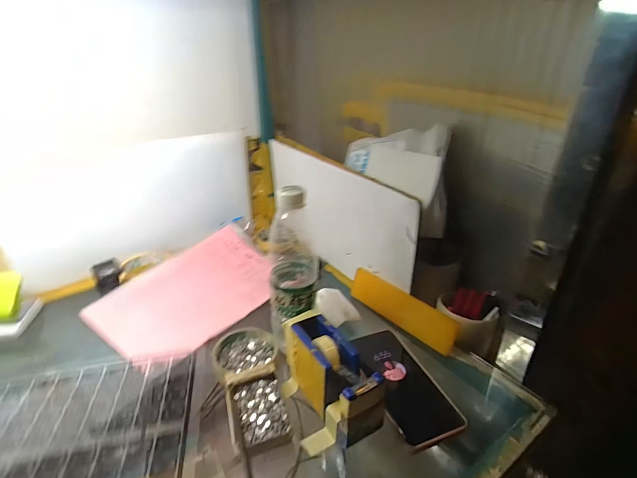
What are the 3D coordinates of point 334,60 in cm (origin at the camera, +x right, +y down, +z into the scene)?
(3.5, -40.1, 80.6)

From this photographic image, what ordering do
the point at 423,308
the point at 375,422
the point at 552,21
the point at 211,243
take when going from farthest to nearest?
the point at 211,243 → the point at 423,308 → the point at 552,21 → the point at 375,422

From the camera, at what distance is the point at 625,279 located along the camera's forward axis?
412 mm

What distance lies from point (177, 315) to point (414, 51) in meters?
0.598

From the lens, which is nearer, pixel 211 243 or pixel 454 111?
pixel 454 111

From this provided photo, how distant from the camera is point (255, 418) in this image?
392 millimetres

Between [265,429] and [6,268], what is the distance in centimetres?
53.7

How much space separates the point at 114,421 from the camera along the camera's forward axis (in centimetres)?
40.3

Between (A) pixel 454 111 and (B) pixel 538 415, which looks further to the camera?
(A) pixel 454 111

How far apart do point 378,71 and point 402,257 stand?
398mm

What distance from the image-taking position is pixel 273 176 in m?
0.819

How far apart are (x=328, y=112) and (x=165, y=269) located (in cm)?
52.7

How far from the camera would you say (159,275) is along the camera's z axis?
664 mm

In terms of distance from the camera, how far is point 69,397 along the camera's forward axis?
0.435 metres

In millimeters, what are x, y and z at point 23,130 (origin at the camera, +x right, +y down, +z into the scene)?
(-604, -221, 732)

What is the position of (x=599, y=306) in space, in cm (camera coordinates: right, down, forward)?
(37.5, 9.0, 47.7)

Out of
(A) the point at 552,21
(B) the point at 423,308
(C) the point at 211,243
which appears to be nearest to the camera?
(A) the point at 552,21

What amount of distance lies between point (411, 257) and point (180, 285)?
41.5 centimetres

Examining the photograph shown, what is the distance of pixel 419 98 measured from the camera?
61.8 centimetres

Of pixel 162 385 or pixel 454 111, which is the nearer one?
pixel 162 385

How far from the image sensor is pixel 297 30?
2.815 feet

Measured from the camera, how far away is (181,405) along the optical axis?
421 millimetres

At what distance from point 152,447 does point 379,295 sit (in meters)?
0.361
